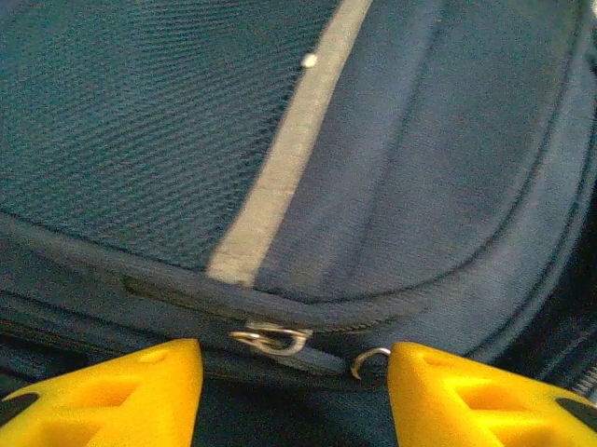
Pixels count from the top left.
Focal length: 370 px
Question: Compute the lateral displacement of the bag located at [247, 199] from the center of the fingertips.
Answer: Approximately 11 mm to the left.

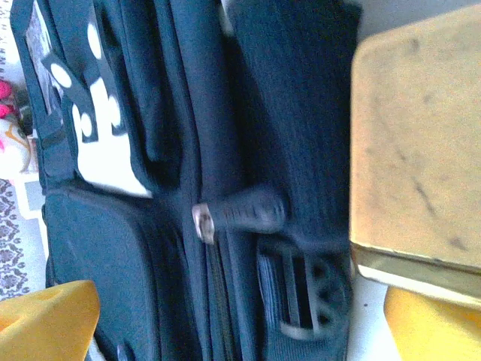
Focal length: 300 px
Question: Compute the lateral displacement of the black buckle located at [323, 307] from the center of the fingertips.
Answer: Approximately 28 mm to the right.

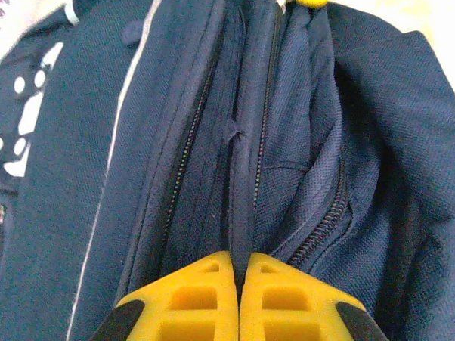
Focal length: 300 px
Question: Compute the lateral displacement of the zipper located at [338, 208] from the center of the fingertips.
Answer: Approximately 36 mm to the right.

